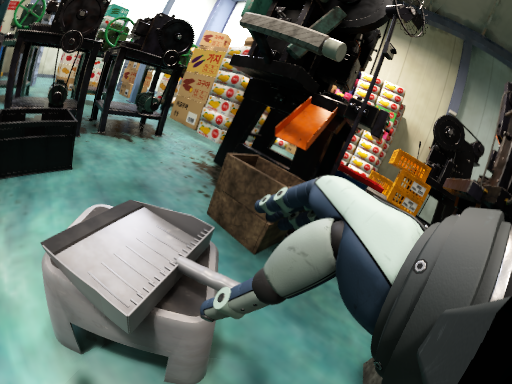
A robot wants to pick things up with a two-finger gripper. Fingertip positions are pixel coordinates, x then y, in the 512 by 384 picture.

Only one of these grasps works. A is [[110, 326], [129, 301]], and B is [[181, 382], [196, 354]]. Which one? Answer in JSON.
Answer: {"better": "A", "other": "misses"}

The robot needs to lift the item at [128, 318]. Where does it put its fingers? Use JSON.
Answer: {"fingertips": [[162, 269], [170, 295]]}

